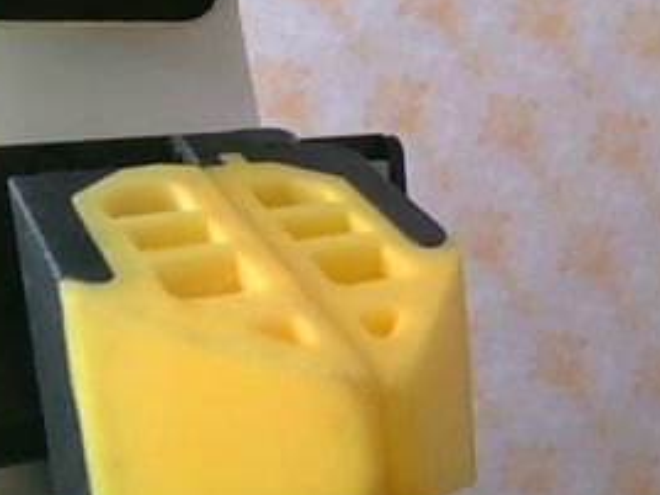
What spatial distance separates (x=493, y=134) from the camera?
0.784 meters

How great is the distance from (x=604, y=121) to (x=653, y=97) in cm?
4.9

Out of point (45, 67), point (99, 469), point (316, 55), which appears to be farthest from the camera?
point (316, 55)

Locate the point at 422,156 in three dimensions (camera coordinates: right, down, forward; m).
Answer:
(0.075, -0.073, 0.779)

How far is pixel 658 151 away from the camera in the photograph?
2.604 ft

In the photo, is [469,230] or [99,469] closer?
[99,469]

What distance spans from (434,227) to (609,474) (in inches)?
28.06

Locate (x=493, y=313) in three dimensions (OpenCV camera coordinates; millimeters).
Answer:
(135, 55, 780)

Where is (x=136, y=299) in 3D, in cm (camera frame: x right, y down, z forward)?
(-2.0, 0.6, 10.6)

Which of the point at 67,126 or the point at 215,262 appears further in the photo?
the point at 67,126

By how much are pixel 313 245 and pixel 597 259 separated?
0.701 meters

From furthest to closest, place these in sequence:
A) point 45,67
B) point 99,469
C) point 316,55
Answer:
1. point 316,55
2. point 45,67
3. point 99,469

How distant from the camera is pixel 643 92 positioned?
79.4cm

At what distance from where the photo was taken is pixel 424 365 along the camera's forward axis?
4.04 inches

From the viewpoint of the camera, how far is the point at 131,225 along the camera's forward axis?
124mm

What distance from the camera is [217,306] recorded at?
10.7cm

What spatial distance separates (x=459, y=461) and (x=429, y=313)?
0.062 feet

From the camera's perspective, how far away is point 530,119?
0.786 metres

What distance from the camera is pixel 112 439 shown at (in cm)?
10.5

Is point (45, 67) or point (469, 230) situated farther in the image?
point (469, 230)

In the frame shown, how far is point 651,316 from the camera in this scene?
789 mm

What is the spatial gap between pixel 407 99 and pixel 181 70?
2.039 ft

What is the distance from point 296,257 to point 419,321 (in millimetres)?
19
